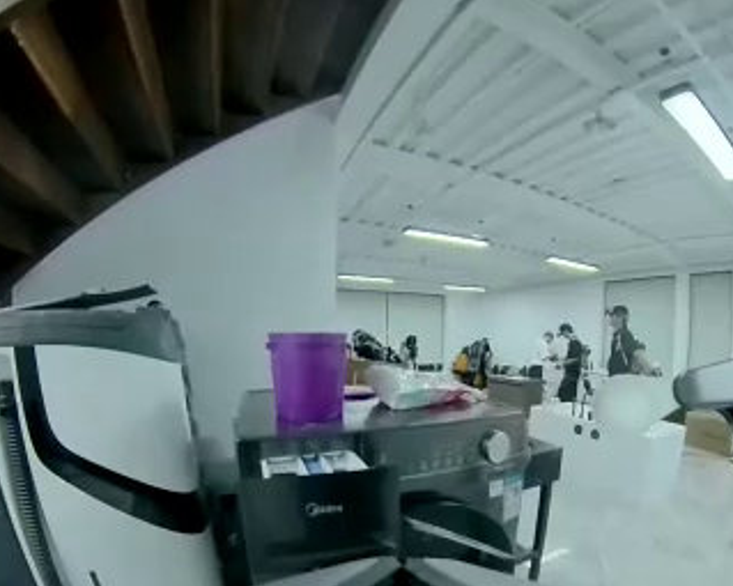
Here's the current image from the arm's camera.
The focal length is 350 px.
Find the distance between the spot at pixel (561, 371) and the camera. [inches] 178.4 inches
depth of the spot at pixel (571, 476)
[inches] 103.2 inches
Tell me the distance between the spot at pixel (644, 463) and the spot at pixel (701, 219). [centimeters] 292.6 centimeters
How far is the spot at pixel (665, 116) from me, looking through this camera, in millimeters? 1633 millimeters
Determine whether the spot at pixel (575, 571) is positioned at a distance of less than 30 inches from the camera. no
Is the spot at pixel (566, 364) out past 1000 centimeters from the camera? no
